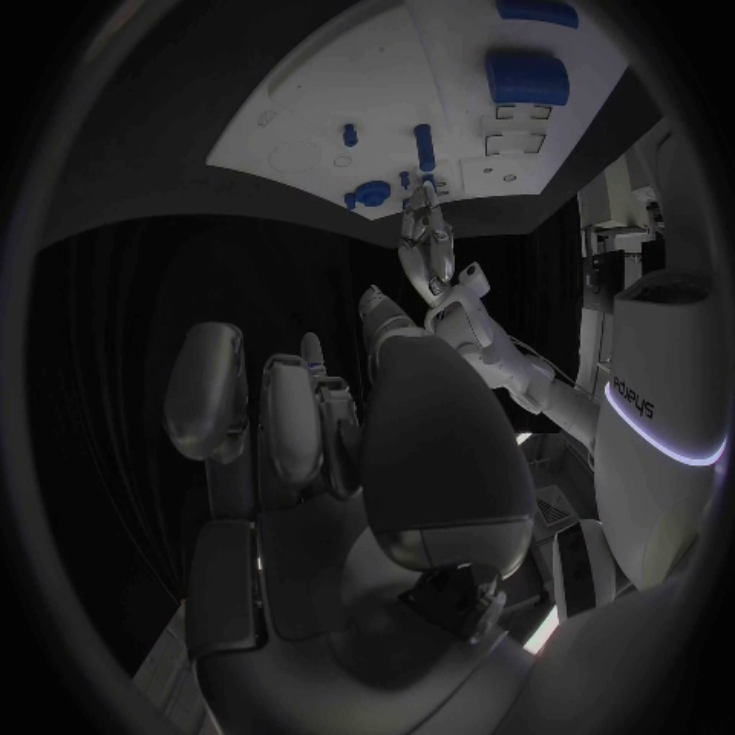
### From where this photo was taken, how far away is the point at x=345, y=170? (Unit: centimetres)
24.1 cm

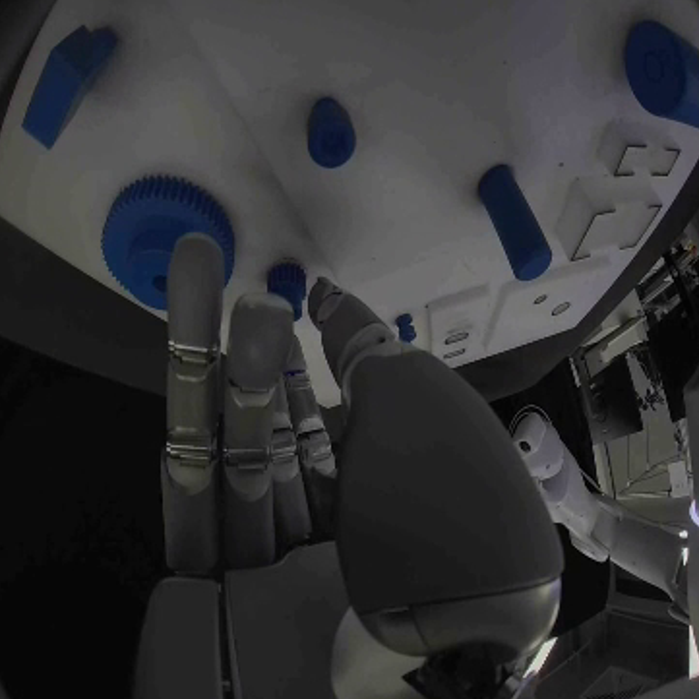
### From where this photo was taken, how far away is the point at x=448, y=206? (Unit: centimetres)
10.6 cm

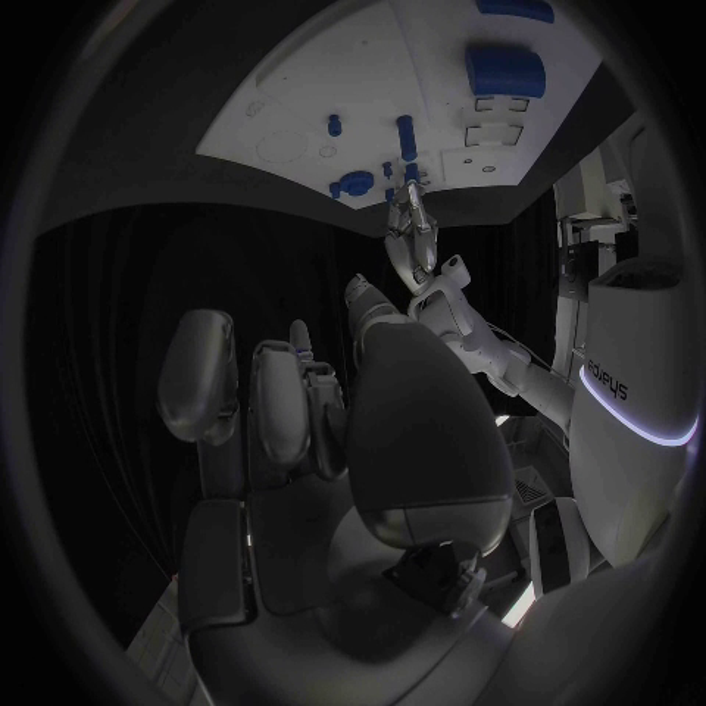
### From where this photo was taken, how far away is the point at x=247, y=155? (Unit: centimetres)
18.3 cm

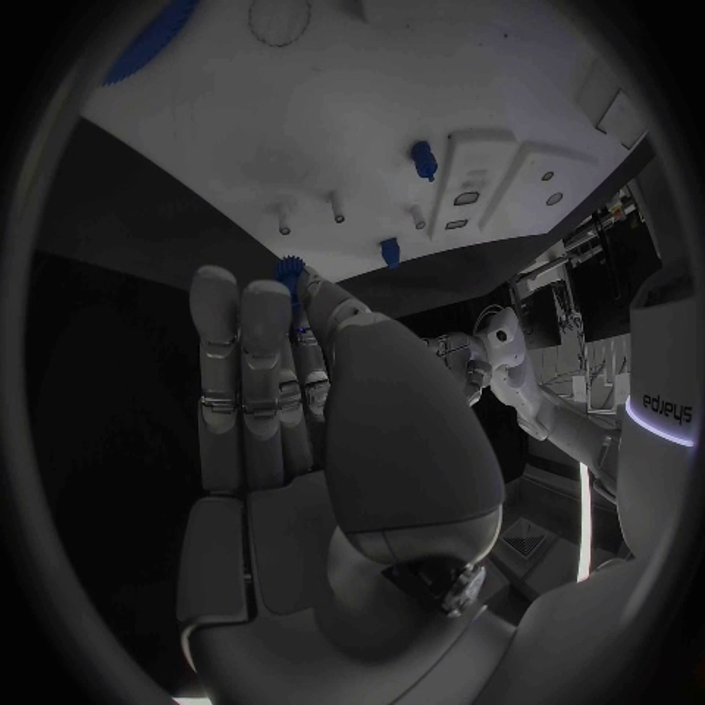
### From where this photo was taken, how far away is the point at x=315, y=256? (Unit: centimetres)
20.3 cm

